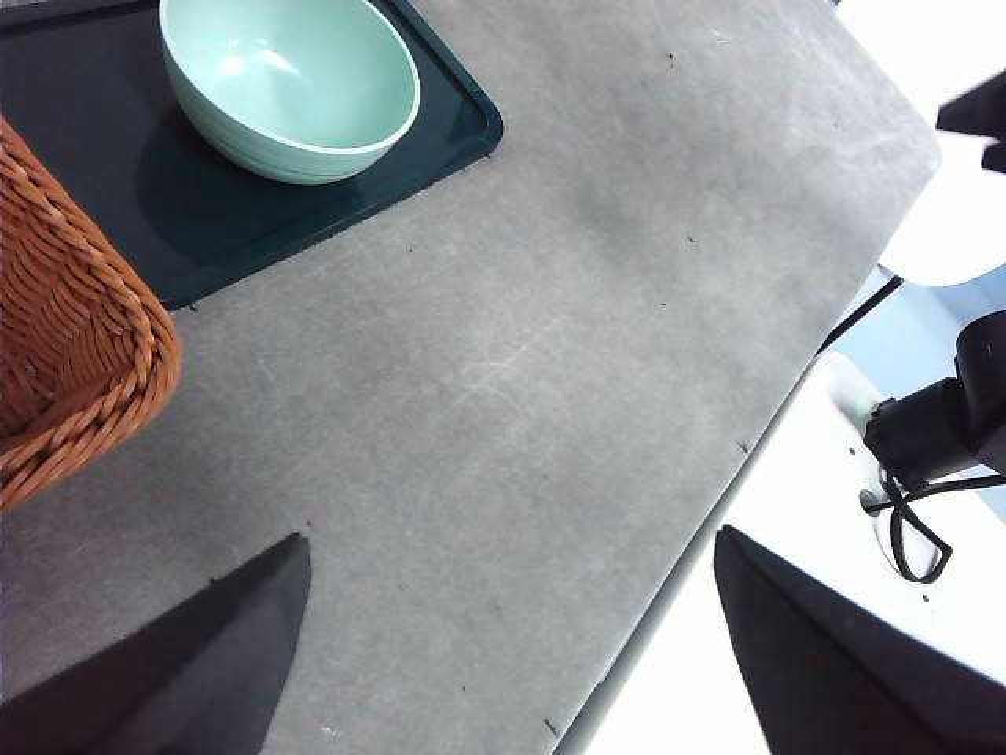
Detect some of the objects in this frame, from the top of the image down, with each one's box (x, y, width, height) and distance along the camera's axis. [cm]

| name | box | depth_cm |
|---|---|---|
| dark tray | [0, 0, 503, 308] | 34.0 |
| mint green bowl | [160, 0, 260, 184] | 39.8 |
| brown wicker basket | [0, 118, 181, 393] | 25.5 |

